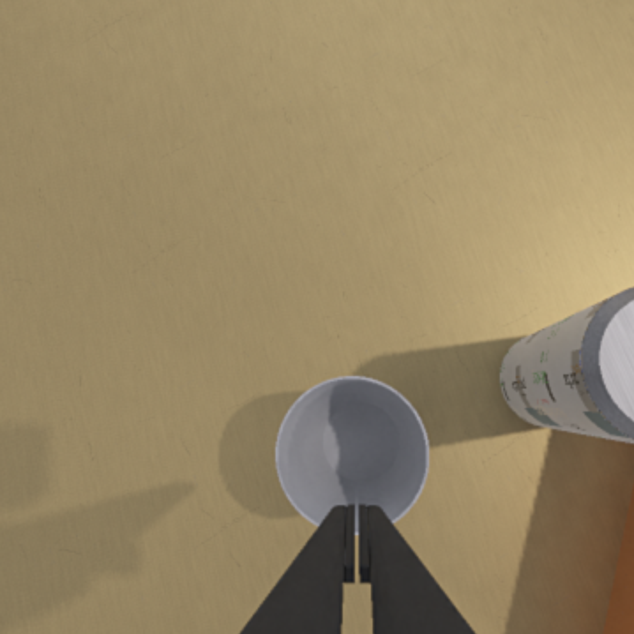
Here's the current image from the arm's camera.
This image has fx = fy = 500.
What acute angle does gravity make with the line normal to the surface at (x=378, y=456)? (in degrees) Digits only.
0
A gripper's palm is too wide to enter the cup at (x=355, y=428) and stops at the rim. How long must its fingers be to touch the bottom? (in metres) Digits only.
0.07
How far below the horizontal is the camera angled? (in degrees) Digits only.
77
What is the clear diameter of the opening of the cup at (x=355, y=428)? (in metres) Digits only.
0.07
